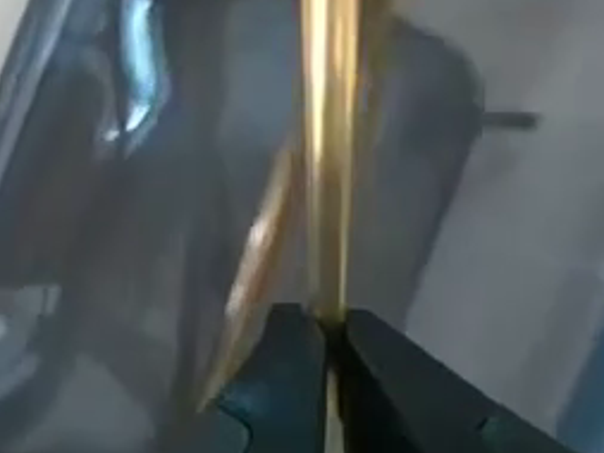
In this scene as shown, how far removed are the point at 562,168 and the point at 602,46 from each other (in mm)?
40

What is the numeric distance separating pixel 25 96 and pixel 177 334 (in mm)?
74

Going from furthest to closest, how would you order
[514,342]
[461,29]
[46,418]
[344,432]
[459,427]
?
[514,342], [461,29], [46,418], [344,432], [459,427]

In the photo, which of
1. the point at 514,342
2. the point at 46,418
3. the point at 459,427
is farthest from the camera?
the point at 514,342

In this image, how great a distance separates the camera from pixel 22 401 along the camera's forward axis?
0.198 metres

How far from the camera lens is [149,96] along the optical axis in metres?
0.196

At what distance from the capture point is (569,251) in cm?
25.1

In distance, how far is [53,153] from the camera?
0.190 meters

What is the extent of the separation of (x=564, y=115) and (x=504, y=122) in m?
0.022

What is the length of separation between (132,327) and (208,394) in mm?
29

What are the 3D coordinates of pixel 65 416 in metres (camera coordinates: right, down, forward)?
(-0.063, 0.050, 0.202)

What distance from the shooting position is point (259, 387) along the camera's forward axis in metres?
0.079

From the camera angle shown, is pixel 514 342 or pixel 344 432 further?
pixel 514 342

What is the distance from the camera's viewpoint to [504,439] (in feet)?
0.227

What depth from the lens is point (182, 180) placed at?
0.203 meters

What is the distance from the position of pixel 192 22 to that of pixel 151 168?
0.039 m

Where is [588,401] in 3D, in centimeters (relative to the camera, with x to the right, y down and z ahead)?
(9.5, 5.8, 26.4)

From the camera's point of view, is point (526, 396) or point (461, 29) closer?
point (461, 29)

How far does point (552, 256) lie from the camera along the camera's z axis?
24.9cm

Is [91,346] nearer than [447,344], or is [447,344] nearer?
[91,346]

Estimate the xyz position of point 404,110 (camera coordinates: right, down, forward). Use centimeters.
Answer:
(2.9, -3.3, 22.3)

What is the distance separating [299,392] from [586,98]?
19.7cm

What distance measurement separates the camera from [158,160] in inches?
7.86
